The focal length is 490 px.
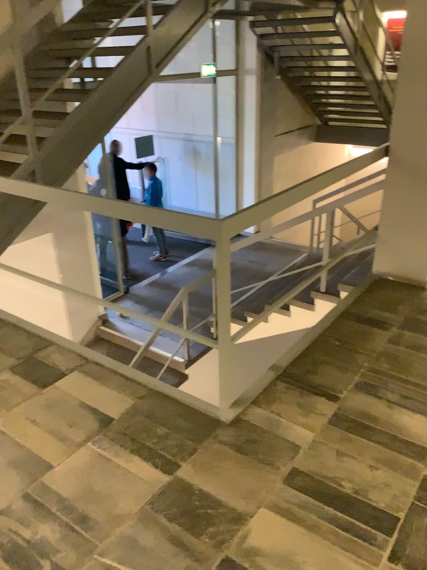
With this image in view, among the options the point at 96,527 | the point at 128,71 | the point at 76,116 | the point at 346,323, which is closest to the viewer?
the point at 96,527

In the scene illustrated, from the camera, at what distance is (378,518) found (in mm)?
1676

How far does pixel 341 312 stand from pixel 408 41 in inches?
64.1

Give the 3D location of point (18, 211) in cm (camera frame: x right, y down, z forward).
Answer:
(-134, -51, 333)

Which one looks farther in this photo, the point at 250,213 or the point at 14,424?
the point at 14,424

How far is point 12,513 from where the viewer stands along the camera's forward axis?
1733 millimetres

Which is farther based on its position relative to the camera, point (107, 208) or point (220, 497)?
point (107, 208)

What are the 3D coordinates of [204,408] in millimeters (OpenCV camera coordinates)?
(-41, 555, 2210)

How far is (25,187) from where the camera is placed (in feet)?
7.72

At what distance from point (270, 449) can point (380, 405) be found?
0.58 meters

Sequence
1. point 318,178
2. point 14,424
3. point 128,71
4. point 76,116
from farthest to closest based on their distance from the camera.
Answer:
point 128,71 → point 76,116 → point 318,178 → point 14,424

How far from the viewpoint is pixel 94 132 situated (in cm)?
380

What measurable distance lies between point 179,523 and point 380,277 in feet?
7.58

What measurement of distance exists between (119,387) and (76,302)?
57 cm

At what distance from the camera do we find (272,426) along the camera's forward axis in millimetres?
2108

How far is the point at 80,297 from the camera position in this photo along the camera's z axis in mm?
2655

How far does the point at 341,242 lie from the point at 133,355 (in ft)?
4.73

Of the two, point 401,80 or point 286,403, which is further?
point 401,80

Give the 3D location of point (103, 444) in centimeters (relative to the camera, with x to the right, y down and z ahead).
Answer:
(-45, 66, 202)

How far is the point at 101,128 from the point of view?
3834 millimetres

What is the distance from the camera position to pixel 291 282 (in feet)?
8.83

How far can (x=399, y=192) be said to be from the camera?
124 inches

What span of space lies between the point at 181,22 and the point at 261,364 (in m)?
3.22
